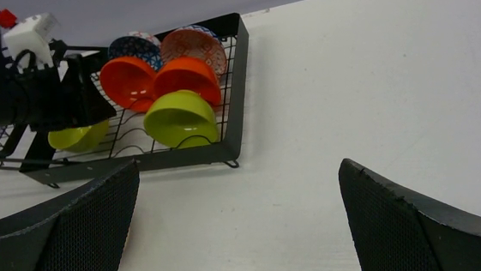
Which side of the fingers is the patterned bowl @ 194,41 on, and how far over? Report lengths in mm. 79 mm left
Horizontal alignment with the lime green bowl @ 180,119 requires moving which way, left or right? left
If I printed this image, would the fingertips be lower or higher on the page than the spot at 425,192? higher
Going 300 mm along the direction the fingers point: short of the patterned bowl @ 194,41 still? yep
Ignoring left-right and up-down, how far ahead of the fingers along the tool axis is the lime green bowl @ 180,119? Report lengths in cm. around 25.1 cm
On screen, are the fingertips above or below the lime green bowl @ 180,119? below
